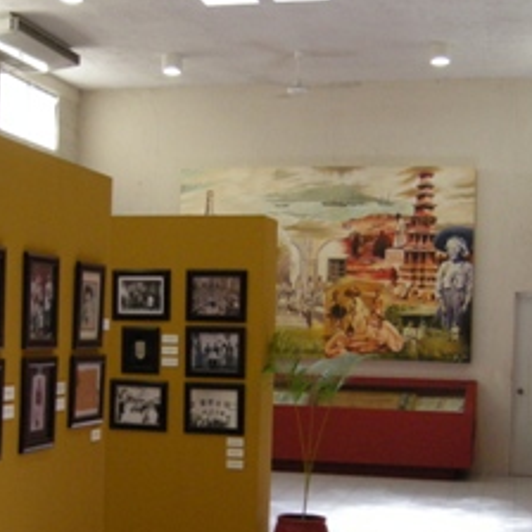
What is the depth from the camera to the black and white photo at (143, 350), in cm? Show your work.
Edge pixels: (141, 327), (141, 374)
Physical size across the view ≈ 33.0 cm
Apparent size = 374 − 327 = 47 px
Focal length ≈ 1080 px
Depth = focal length × physical size / apparent size = 1080 × 33.0 / 47 = 758.3 cm
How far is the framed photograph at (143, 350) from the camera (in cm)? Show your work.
Edge pixels: (141, 327), (141, 374)
Physical size across the view ≈ 33.0 cm
Apparent size = 374 − 327 = 47 px
Depth = focal length × physical size / apparent size = 1080 × 33.0 / 47 = 758.3 cm
